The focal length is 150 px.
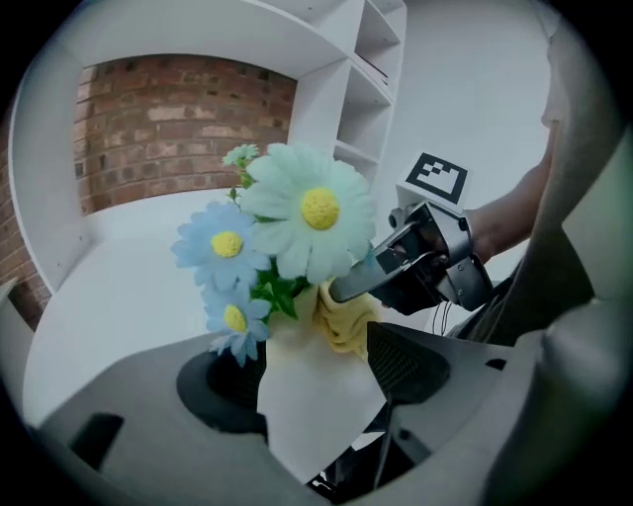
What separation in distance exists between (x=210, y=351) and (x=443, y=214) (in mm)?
167

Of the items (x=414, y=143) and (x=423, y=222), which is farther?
(x=414, y=143)

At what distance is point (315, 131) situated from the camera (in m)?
0.37

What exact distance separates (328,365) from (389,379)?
0.303ft

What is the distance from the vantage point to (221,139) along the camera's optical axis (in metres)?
0.39

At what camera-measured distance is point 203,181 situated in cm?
41.8

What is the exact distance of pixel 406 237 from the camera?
0.404 feet

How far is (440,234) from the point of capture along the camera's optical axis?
0.331ft

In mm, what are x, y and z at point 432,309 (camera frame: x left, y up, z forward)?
(-212, -108, 224)

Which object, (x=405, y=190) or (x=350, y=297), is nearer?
(x=405, y=190)

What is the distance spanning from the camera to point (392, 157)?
1.586ft

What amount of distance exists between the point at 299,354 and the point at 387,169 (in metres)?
0.64

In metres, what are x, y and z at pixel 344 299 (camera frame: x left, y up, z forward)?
(-0.028, -0.051, 0.150)

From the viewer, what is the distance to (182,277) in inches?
7.63

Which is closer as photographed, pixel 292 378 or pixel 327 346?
pixel 292 378

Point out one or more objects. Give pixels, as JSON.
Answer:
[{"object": "pot", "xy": [293, 341]}]

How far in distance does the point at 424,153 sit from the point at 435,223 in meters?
0.08

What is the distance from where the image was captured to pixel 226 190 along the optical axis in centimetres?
43.2
